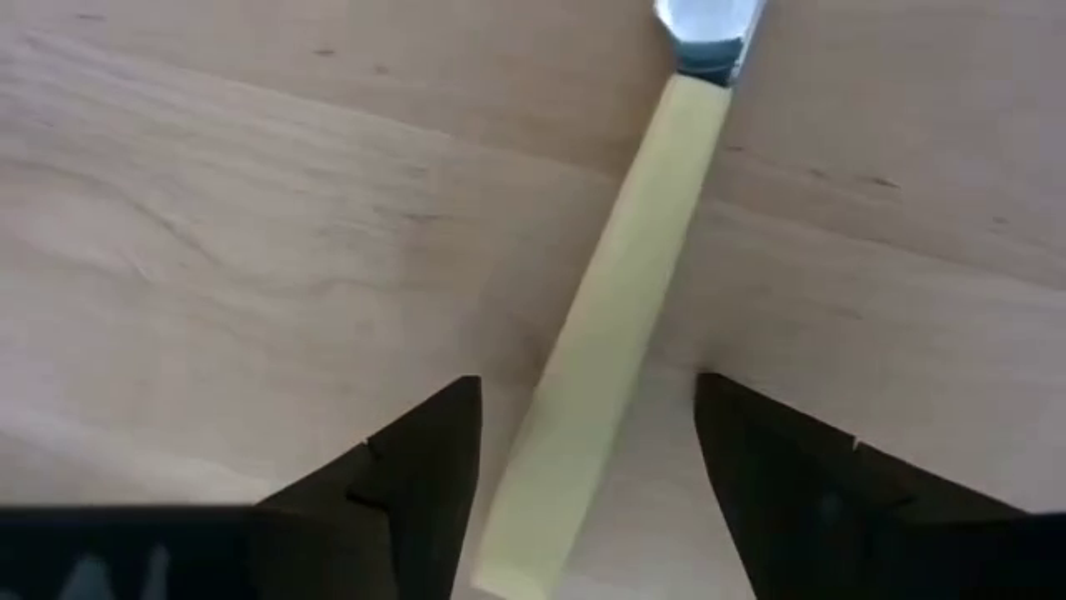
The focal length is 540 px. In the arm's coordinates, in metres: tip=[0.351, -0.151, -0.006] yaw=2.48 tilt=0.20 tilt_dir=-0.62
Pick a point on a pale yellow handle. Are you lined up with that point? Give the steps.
Pale yellow handle: pixel (620, 300)
Spot straight below the gripper: (587, 394)
Gap right in the image ≈ 0.005 m
Gap up in the image ≈ 0.024 m
Image right, in the arm's axes = (cos(yaw), sin(yaw)) = (cos(2.48), sin(2.48)) = (-0.789, 0.614)
Image up, in the arm's axes = (-sin(yaw), cos(yaw)) = (-0.614, -0.789)
Move = gap right · image right + gap up · image up = 0.005 · (-0.789, 0.614) + 0.024 · (-0.614, -0.789) = (-0.019, -0.016) m
Goal = tip + move = (0.351, -0.151) + (-0.019, -0.016) = (0.332, -0.167) m
Distance to move = √((-0.019)² + (-0.016)²) = 0.025 m
Lined up (within 0.02 m)? 0.025 ≥ 0.02, so no
